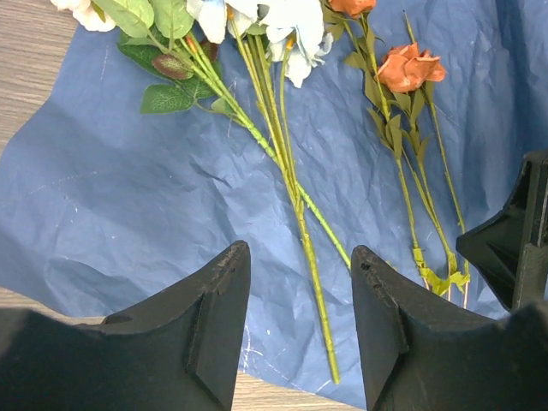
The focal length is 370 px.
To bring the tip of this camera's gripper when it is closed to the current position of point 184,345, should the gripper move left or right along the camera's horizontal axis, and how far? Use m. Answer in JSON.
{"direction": "left", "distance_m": 0.027}

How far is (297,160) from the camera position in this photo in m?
0.318

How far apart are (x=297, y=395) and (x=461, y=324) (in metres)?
0.300

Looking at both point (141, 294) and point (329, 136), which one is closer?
point (141, 294)

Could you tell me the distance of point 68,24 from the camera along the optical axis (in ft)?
0.968

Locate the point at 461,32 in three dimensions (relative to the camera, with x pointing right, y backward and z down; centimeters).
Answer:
(18.0, -33.9, -16.5)

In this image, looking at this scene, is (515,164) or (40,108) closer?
(40,108)

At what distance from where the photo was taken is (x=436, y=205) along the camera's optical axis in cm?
33.8

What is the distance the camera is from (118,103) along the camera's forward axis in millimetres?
298

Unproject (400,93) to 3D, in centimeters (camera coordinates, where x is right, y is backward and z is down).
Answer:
(10.8, -30.7, -9.5)

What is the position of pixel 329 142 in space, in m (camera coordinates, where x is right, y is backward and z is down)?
(0.049, -0.322, -0.055)

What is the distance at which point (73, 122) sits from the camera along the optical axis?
0.291m

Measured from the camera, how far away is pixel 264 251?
1.025ft

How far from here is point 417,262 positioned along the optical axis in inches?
13.10

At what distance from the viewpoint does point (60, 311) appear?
0.285 m

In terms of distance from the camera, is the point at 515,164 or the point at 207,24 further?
the point at 515,164

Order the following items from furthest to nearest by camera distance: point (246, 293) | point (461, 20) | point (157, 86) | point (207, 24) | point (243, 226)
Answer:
point (461, 20) > point (243, 226) > point (157, 86) > point (207, 24) > point (246, 293)

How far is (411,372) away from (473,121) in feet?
1.135

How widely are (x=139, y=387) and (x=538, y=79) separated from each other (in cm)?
35.9

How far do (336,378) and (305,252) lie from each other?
4.67 inches

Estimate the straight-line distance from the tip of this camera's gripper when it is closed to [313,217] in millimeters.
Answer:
174

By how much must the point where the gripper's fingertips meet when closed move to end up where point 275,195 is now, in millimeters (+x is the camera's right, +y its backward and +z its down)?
(-8, -165, -27)

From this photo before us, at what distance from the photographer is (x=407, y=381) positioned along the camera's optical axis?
0.217ft

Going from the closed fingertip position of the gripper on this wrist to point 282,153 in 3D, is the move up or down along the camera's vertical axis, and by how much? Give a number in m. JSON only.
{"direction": "up", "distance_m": 0.060}

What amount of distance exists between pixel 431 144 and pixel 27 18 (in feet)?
1.134

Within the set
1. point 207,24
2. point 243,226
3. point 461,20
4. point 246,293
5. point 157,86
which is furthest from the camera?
point 461,20

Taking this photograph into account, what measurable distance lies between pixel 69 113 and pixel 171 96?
0.083 m
